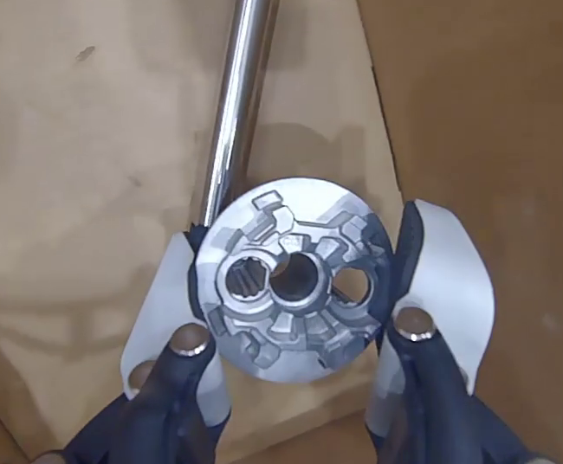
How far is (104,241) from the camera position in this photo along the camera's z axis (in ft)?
0.598

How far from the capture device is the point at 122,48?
161mm

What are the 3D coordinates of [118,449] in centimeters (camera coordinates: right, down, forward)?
(-2.6, 3.5, 7.0)

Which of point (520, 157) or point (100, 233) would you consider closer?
point (520, 157)

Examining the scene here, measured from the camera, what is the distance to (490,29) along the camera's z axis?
3.86 inches

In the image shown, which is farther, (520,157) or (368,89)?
(368,89)

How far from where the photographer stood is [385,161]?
0.189 m

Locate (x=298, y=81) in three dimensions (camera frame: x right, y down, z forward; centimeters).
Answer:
(0.6, -6.0, 17.3)

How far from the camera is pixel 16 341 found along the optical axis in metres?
0.191

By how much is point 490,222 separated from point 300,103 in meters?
0.090

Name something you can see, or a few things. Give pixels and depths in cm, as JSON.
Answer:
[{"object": "shiny metal rod", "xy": [236, 80], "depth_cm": 15.6}, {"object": "box floor", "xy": [30, 102], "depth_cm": 16.2}, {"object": "round metal gear disc", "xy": [292, 290], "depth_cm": 11.1}]

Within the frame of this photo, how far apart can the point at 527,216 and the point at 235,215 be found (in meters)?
0.079

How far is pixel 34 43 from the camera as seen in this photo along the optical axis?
0.156 meters

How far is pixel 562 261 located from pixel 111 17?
17.0 centimetres

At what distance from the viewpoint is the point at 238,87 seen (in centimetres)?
15.7

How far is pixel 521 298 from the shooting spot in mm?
126

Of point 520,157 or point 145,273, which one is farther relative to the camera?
point 145,273
